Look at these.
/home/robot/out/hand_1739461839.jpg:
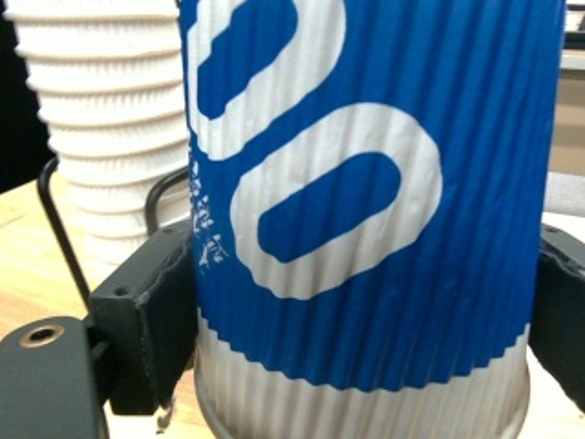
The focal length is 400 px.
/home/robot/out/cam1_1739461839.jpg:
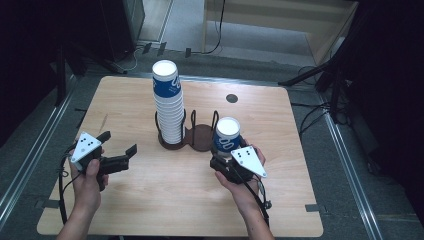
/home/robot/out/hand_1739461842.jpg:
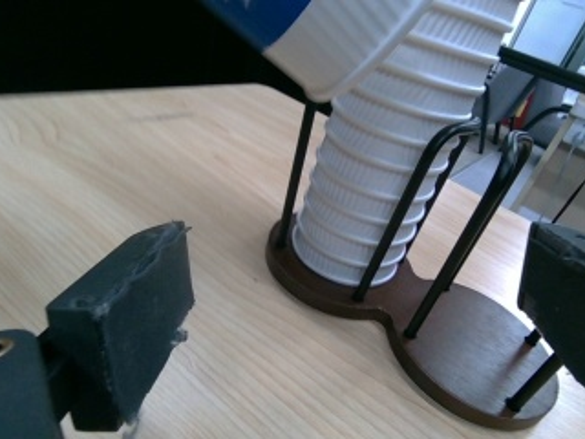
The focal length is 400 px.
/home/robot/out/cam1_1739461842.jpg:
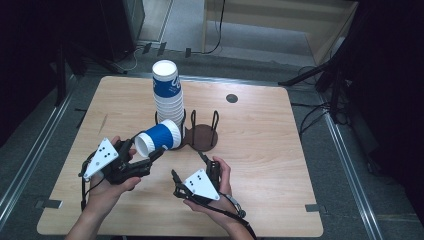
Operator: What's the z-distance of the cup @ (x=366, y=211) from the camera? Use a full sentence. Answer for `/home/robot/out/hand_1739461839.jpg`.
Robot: From where the picture was taken, the cup @ (x=366, y=211) is about 5.5 cm away.
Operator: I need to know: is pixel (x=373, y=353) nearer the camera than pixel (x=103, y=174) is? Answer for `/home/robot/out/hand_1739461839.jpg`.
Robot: Yes
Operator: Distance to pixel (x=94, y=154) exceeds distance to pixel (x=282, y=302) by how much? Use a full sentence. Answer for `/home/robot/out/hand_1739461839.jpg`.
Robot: Depth-wise, pixel (x=94, y=154) exceeds pixel (x=282, y=302) by 14.3 cm.
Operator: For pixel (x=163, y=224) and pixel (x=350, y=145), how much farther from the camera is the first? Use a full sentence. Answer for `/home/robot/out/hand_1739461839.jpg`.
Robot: Depth-wise, pixel (x=163, y=224) exceeds pixel (x=350, y=145) by 17.7 cm.
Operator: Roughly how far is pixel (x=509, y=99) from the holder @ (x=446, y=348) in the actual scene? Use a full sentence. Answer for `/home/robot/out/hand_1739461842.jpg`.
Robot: The distance of pixel (x=509, y=99) from the holder @ (x=446, y=348) is about 345.0 cm.
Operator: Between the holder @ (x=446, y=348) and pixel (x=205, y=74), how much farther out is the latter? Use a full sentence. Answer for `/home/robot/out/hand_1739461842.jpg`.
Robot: Along the optical axis, pixel (x=205, y=74) lies beyond the holder @ (x=446, y=348) by 120.2 cm.
